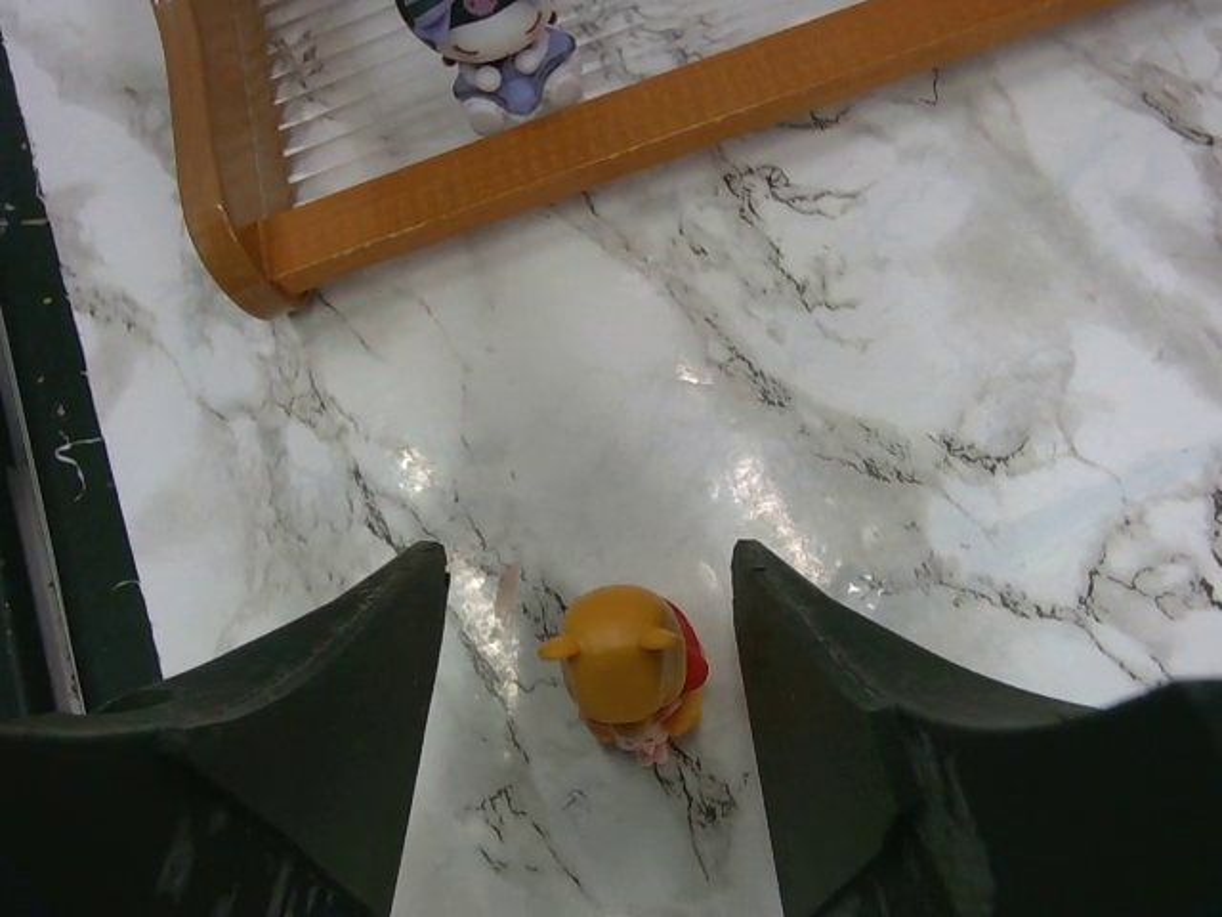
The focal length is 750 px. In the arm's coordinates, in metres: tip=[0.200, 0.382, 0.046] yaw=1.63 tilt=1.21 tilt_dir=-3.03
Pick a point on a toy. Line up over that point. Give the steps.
Toy: pixel (631, 654)
Going straight down, the gripper lands at: (610, 588)
Error right in the image ≈ 0.011 m
Error up in the image ≈ -0.020 m
Image right, in the arm's axes = (cos(yaw), sin(yaw)) = (cos(1.63), sin(1.63)) = (-0.059, 0.998)
Image up, in the arm's axes = (-sin(yaw), cos(yaw)) = (-0.998, -0.059)
Move = error right * image right + error up * image up = 0.011 * (-0.059, 0.998) + (-0.020) * (-0.998, -0.059) = (0.019, 0.012) m
Target = tip + move = (0.200, 0.382) + (0.019, 0.012) = (0.219, 0.394) m
Distance to move = sqrt(0.019^2 + 0.012^2) = 0.022 m
Lined up already (within 0.02 m)? 0.022 >= 0.02, so no
